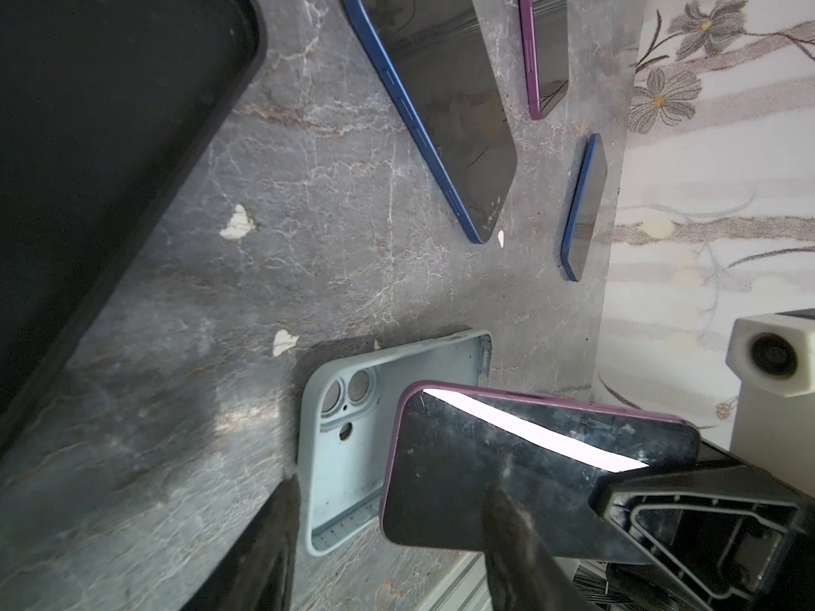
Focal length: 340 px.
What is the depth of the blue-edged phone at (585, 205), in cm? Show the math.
Real size ≈ 15.0 cm
Edge pixels: (568, 275), (601, 141)
Size in the image = sqrt((601 - 568)^2 + (275 - 141)^2) = 138 px
Depth = focal length * real size / size in the image = 340 * 15.0 / 138 = 37.0 cm
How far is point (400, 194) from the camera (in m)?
0.161
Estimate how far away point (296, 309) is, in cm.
12.6
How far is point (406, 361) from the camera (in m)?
0.179
